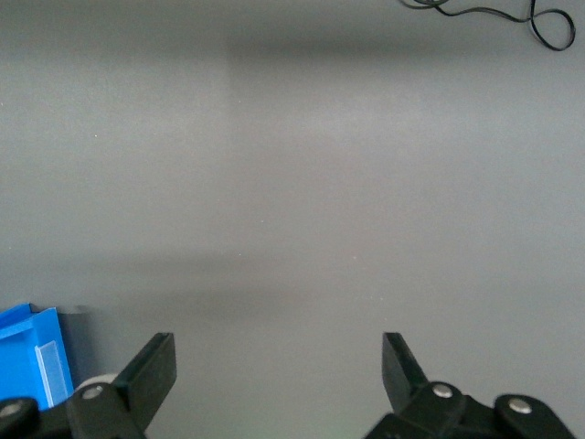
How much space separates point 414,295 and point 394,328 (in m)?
0.07

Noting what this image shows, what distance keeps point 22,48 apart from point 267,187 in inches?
16.72

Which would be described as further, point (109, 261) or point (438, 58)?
point (109, 261)

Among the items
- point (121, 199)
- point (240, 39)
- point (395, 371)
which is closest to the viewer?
point (395, 371)

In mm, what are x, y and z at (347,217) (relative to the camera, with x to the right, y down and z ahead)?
(85, -6, 573)

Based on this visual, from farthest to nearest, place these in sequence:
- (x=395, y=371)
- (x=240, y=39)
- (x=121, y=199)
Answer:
1. (x=121, y=199)
2. (x=240, y=39)
3. (x=395, y=371)

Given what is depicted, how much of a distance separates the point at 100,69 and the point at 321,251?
0.44 meters

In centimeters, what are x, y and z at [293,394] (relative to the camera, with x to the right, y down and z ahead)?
(-0.2, 30.9, 62.6)

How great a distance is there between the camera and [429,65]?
535 millimetres

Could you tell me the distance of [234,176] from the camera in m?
0.56

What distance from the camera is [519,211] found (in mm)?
571

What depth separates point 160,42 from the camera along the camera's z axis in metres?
0.53

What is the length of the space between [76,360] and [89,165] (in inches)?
13.47

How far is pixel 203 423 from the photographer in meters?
0.64

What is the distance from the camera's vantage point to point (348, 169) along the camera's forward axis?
0.56m

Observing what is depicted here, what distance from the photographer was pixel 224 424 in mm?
636

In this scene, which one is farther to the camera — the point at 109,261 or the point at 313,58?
the point at 109,261

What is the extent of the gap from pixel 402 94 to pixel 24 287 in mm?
698

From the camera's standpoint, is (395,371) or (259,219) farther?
(259,219)

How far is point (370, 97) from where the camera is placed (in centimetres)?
54.3

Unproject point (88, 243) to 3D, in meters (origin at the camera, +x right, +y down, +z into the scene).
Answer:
(-0.342, 0.038, 0.581)

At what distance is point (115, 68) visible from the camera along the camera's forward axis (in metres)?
0.54

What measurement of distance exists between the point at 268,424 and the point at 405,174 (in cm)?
50.2
